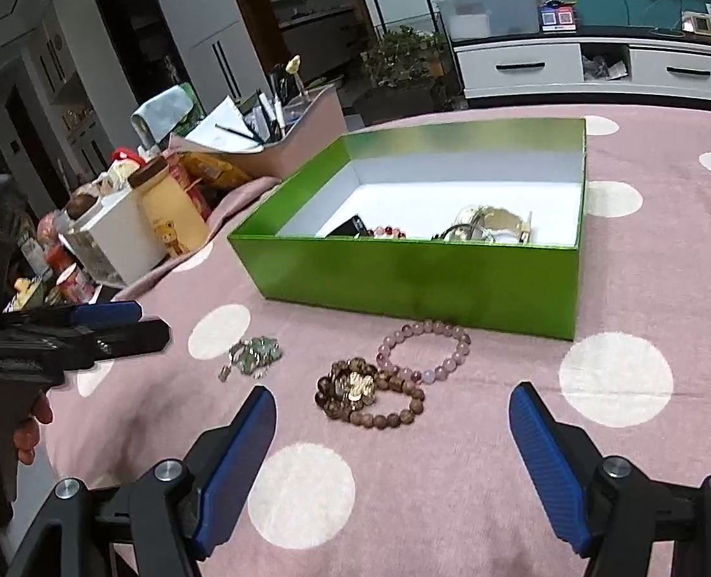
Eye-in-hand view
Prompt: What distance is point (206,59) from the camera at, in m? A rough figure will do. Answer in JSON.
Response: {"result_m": 2.55}

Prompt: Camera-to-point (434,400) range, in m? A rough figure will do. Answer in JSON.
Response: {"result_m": 0.23}

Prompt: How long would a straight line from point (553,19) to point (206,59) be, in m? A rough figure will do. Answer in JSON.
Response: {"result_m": 2.49}

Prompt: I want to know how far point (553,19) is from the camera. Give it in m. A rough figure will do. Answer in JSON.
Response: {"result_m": 1.33}

